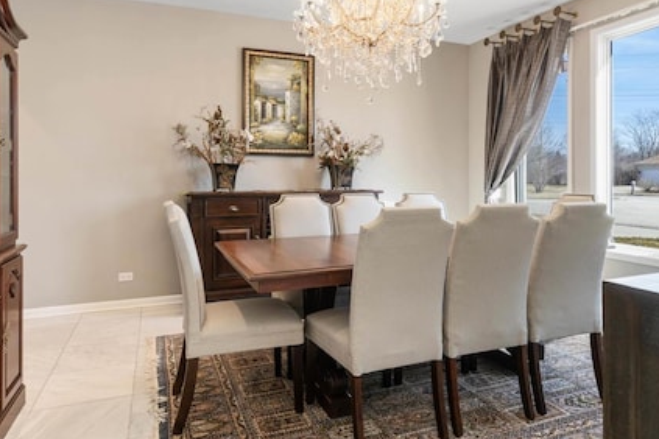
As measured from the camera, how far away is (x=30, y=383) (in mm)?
2854

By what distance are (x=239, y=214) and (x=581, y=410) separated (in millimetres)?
2934

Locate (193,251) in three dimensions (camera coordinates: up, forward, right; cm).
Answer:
(-15, 235, -67)

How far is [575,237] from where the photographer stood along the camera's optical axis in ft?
7.78

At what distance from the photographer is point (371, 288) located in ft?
6.66

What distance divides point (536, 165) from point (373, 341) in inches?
135

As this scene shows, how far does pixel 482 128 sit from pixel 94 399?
448 centimetres

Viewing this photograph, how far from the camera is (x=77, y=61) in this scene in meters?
4.01

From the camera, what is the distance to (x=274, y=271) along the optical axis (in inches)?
83.8

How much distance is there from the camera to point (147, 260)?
4370 mm

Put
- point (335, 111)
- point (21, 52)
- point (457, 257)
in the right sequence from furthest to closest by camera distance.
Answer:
point (335, 111)
point (21, 52)
point (457, 257)

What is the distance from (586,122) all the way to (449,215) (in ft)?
6.19

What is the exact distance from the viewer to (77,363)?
10.3ft

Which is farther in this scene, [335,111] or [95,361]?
[335,111]

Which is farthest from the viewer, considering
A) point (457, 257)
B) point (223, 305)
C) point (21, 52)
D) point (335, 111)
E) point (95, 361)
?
point (335, 111)

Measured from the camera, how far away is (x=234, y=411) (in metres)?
2.48

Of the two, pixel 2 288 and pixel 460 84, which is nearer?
pixel 2 288

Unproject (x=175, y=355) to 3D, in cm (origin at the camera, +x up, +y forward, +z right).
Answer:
(-90, 325, -103)

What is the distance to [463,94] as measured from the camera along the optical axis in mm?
5397

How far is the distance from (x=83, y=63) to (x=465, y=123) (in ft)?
13.3

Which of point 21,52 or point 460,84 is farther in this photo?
point 460,84

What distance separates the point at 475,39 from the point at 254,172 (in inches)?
117

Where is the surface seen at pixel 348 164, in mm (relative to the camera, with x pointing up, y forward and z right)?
(566, 4616, 192)
